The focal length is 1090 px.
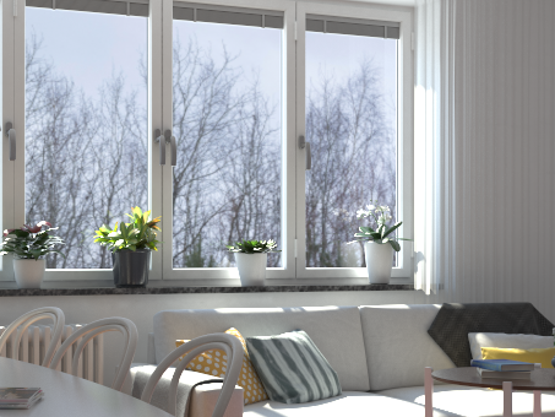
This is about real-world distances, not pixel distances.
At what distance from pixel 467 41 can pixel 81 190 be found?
87.2 inches

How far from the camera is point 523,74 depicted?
6.10 m

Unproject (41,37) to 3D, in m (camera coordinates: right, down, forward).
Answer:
(-1.13, -0.82, 5.15)

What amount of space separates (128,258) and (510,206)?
2.19m

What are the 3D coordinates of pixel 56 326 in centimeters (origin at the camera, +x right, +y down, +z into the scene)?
(-69, 37, 333)

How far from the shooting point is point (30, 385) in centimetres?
259

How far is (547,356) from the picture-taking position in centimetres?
519

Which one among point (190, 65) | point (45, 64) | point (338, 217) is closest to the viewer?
point (45, 64)

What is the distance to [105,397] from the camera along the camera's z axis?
93.9 inches

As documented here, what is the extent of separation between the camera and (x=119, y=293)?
499 cm

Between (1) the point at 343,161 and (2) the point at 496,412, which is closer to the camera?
(2) the point at 496,412

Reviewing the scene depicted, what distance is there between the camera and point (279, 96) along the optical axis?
5.76m

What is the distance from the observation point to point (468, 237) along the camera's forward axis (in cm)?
589

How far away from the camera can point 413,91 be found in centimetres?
614

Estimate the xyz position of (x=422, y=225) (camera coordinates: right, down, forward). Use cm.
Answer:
(74, 9, 578)

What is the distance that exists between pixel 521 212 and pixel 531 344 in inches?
36.1

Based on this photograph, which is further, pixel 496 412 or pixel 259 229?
pixel 259 229

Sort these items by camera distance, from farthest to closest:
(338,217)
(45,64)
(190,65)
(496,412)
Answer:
(338,217)
(190,65)
(45,64)
(496,412)

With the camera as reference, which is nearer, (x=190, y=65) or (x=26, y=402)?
(x=26, y=402)

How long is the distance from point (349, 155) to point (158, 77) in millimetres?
1185

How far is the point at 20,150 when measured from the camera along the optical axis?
5.03 meters

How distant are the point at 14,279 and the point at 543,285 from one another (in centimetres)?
290

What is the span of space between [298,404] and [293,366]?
0.18m
